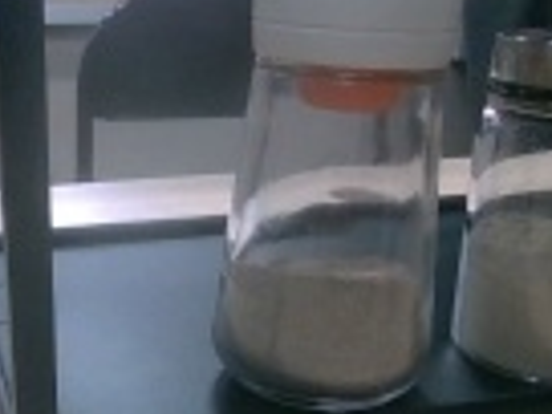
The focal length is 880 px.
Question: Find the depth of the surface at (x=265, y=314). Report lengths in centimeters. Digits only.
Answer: 32.4

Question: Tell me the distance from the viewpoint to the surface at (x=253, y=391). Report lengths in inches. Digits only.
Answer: 13.4

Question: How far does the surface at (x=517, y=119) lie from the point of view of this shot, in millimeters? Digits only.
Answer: 347

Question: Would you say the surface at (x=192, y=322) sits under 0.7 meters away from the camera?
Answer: yes

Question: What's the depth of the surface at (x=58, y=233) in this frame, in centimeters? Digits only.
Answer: 50.3

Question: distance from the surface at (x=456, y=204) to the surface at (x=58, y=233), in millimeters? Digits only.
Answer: 260

